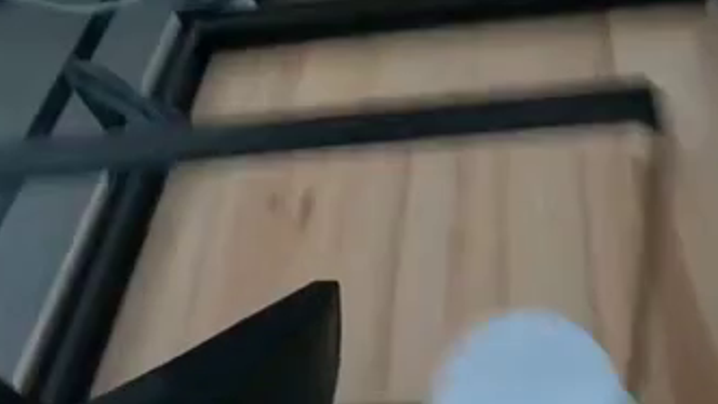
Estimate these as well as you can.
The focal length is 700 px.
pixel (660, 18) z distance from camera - 0.387 meters.
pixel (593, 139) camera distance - 0.345 meters.
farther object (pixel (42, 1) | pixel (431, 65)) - Pixel (42, 1).
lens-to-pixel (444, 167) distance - 0.361 meters.
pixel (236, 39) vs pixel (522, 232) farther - Pixel (236, 39).
